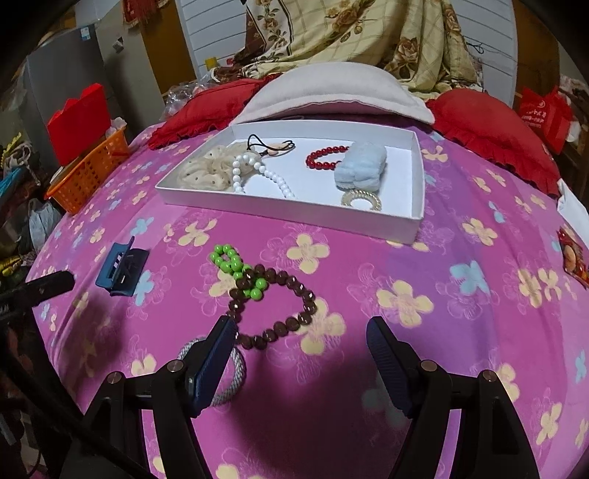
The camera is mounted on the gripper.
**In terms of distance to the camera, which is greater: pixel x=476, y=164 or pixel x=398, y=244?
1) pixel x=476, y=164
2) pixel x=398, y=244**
1)

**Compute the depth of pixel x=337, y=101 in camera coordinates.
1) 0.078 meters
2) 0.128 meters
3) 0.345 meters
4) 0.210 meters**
3)

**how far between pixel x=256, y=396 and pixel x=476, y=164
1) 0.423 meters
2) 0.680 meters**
1)

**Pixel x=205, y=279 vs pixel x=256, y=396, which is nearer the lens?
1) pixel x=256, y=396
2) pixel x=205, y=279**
1)

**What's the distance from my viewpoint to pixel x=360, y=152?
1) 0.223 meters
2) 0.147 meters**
1)

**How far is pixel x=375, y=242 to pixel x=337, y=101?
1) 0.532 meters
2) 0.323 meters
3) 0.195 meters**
2)

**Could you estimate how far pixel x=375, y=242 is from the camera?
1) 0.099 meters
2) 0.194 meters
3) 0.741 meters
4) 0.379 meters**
2)

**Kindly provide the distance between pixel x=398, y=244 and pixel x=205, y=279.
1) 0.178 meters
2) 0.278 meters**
1)

